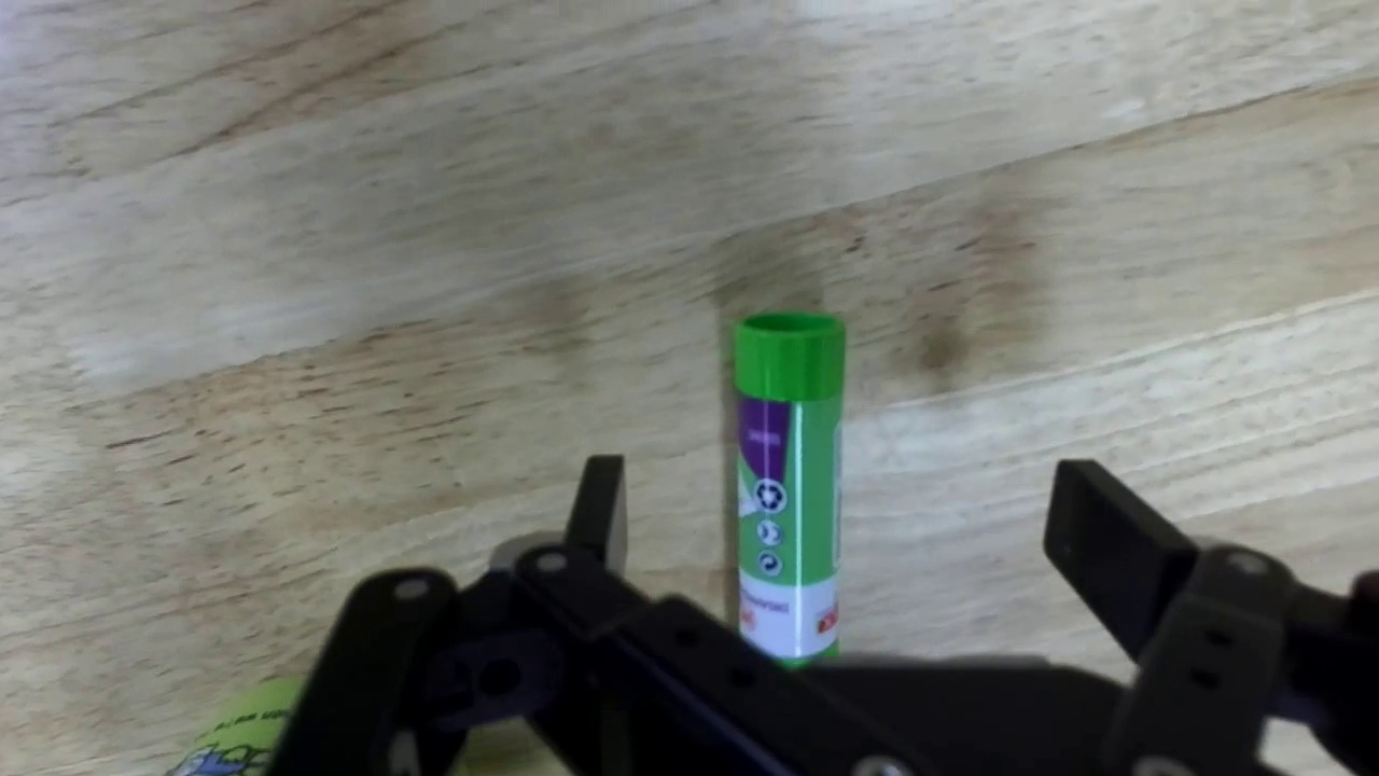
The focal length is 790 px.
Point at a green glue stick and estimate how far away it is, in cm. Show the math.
Position in the image: (792, 343)
Opposite edges: (738, 489), (838, 489)
Size in the image = 838 - 738 = 100 px
Actual size ≈ 2.3 cm
Distance from the camera = focal length * actual size / size in the image = 790 * 2.3 / 100 = 18.2 cm
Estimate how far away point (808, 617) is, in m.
0.191
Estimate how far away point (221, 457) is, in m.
0.208
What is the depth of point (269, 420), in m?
0.205
